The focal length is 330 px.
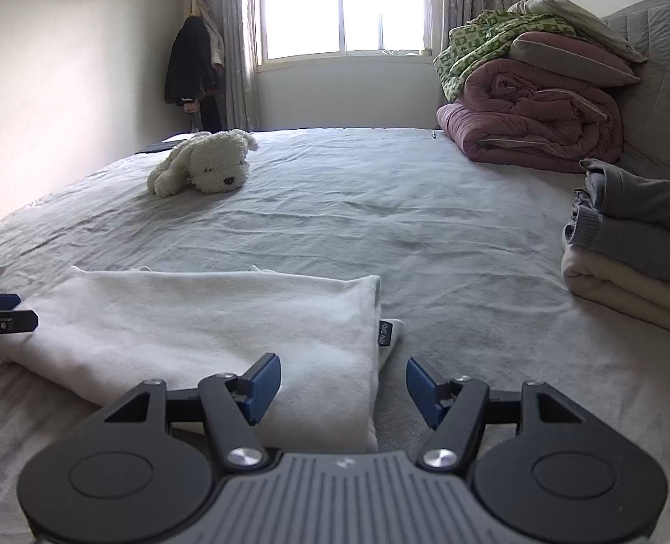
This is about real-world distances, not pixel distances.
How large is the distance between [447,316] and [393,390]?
88mm

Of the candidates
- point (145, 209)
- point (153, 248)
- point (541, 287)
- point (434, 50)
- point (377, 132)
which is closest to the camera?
point (541, 287)

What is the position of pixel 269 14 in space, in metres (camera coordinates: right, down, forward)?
(-0.554, -2.149, 2.127)

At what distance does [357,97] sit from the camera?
224.4 centimetres

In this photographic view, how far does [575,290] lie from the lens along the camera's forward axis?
0.859 feet

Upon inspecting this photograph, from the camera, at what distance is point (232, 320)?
22.5 centimetres

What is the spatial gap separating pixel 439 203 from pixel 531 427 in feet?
1.488

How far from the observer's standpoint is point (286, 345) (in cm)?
19.6

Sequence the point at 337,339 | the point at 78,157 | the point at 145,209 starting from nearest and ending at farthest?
the point at 337,339 → the point at 145,209 → the point at 78,157

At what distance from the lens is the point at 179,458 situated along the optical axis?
2.05 inches

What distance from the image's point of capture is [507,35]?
648mm

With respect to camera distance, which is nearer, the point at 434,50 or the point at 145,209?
the point at 145,209

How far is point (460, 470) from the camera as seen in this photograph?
5.3 centimetres

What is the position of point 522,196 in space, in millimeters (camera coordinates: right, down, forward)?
(325, -134, 504)

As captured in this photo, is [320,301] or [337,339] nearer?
[337,339]

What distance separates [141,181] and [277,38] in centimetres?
217.6

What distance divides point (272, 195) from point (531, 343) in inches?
17.56

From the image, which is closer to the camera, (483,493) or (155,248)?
(483,493)

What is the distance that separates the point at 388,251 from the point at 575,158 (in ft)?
2.439

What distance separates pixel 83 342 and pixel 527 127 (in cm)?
96.8

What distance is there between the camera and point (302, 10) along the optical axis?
2074 millimetres

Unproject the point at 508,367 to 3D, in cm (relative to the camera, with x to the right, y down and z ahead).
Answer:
(11.5, 6.3, 19.4)

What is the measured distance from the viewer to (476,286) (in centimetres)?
28.3
